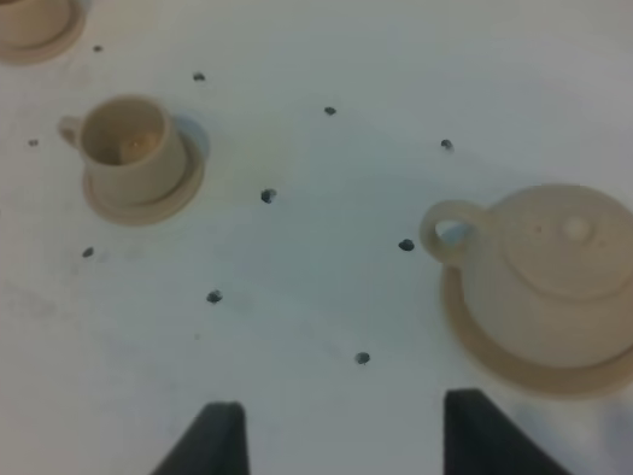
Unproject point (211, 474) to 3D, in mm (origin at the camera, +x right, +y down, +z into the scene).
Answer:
(-13, 30, 92)

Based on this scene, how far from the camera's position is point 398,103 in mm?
462

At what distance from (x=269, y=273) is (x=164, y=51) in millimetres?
193

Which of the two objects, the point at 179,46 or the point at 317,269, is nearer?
the point at 317,269

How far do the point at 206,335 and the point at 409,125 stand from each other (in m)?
0.178

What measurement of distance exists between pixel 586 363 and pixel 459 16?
25.8cm

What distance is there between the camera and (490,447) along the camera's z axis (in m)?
0.095

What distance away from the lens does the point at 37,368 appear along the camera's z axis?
39.3 cm

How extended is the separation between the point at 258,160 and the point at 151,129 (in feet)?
0.219

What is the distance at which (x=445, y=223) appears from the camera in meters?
0.412

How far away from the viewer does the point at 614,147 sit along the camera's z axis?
16.89 inches

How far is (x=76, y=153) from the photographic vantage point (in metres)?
0.466

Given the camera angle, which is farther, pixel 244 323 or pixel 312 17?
pixel 312 17

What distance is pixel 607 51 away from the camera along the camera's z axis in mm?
467

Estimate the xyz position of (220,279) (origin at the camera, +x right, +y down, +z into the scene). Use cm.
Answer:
(-5.4, 2.3, 41.0)

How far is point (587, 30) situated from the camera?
47.7 cm

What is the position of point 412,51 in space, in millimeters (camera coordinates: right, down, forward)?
(63, -122, 483)

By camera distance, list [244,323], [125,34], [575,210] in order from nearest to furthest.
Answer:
[575,210] → [244,323] → [125,34]

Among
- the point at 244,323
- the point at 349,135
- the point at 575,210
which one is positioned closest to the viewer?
the point at 575,210

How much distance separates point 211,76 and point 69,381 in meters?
0.218

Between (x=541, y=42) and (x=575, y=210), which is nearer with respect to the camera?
(x=575, y=210)

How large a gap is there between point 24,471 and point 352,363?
171 mm

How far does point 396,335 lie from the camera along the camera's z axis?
0.382 m
